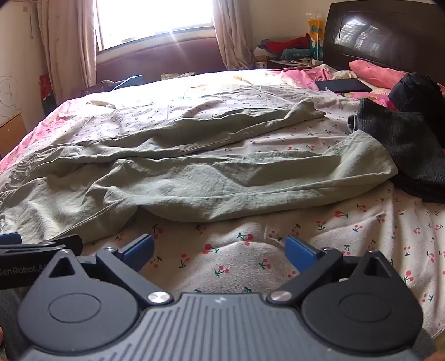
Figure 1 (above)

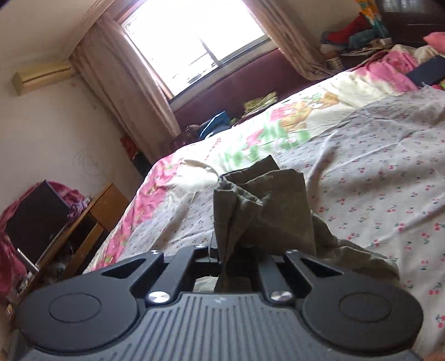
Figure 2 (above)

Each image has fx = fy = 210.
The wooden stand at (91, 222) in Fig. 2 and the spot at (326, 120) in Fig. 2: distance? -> 151.9 centimetres
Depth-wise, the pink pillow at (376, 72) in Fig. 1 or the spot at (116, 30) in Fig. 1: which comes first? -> the pink pillow at (376, 72) in Fig. 1
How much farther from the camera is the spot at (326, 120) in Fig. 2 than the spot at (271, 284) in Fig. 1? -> 40.3 centimetres
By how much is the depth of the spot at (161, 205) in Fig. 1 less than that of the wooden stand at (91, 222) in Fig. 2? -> 105.4 centimetres
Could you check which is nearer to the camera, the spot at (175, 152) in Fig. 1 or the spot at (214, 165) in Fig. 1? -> the spot at (214, 165) in Fig. 1
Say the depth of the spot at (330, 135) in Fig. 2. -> 49.5 centimetres
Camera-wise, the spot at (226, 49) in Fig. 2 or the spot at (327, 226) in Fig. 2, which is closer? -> the spot at (327, 226) in Fig. 2
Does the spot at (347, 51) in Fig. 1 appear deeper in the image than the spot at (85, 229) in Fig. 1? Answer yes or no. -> yes
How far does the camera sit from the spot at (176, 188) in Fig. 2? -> 81.9 centimetres
